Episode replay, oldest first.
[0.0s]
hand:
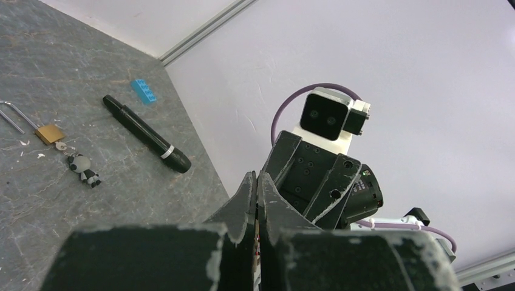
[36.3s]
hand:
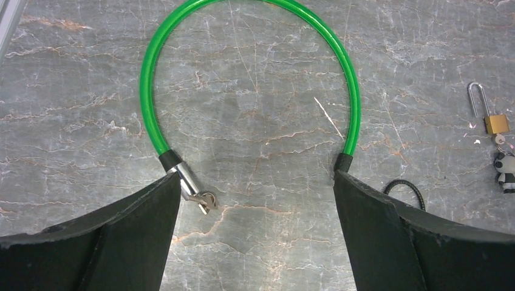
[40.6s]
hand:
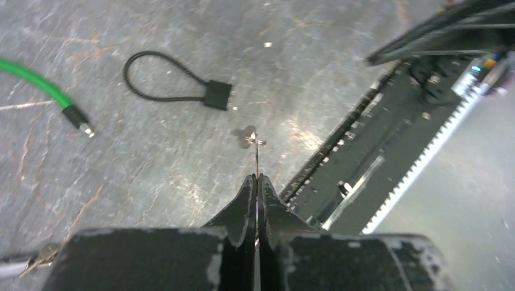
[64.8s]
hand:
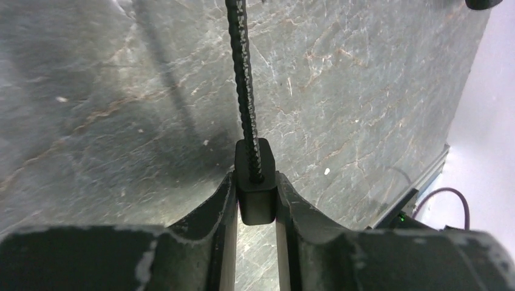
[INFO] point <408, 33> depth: 25.6 cm
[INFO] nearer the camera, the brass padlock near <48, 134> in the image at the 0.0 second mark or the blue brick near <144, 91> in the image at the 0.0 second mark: The brass padlock
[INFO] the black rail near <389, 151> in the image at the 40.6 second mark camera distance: 38.6 cm
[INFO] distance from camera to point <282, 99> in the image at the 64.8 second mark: 16.4 cm
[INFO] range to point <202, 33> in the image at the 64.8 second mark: 11.4 cm
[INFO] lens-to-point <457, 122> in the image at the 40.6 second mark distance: 40.2 cm
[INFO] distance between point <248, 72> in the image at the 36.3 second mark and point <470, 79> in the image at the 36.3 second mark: 33.0 cm
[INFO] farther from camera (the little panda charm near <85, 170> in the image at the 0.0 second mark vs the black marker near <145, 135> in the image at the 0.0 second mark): The black marker
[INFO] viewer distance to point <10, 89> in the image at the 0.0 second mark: 37.7 cm
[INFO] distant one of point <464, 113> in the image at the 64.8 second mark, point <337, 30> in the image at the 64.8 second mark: Point <464, 113> in the image at the 64.8 second mark
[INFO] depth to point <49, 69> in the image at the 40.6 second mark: 31.7 cm
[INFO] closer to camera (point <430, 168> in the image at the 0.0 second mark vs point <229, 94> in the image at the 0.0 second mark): Point <430, 168> in the image at the 0.0 second mark
